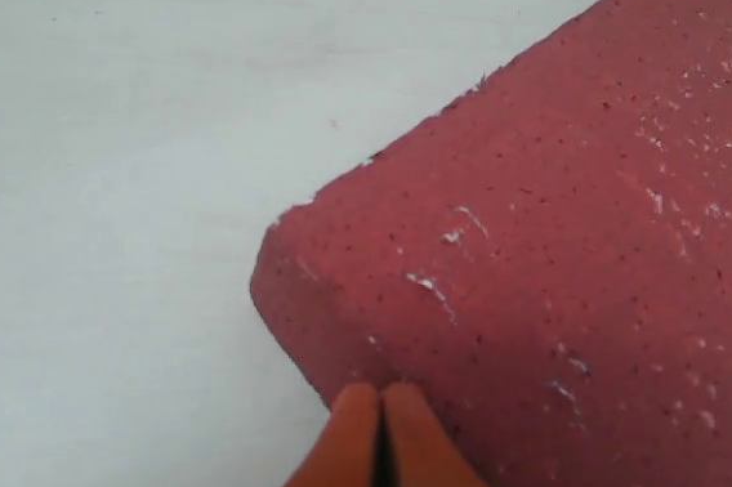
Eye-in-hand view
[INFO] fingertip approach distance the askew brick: 33 mm.
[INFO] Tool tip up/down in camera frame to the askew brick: Up.
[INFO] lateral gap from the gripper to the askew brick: Right 40 mm.
